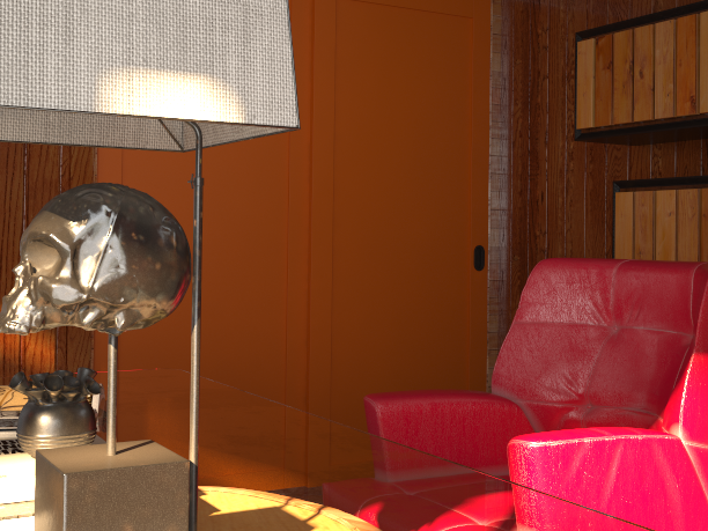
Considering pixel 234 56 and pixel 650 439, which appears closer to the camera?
pixel 234 56

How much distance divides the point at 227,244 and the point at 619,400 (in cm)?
200

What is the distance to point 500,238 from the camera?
4503mm

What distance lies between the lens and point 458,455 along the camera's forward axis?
227 cm

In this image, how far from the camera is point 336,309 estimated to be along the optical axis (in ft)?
13.6

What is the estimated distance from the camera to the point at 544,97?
13.9 feet

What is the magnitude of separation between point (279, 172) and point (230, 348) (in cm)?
71

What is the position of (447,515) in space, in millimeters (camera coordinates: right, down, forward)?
(121, 324, 1344)

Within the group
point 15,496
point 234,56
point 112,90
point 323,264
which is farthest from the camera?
point 323,264

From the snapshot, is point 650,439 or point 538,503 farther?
point 650,439

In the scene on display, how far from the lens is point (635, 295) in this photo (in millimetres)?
2312

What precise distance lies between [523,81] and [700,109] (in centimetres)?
134

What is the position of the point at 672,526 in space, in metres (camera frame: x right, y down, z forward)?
(0.58, 0.48, 1.87)

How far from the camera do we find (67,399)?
1.34m

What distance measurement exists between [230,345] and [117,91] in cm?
314

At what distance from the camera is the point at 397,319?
4283 millimetres

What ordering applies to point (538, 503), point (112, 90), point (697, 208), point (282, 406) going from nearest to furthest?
point (112, 90)
point (538, 503)
point (282, 406)
point (697, 208)

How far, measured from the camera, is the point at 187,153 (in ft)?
12.6

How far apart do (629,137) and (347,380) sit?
59.3 inches

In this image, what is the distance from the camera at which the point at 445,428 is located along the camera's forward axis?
2.25 meters

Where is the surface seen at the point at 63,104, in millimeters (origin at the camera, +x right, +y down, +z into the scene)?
(-237, -131, 840)

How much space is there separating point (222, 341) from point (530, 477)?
2.34 meters

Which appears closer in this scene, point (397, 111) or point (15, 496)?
point (15, 496)
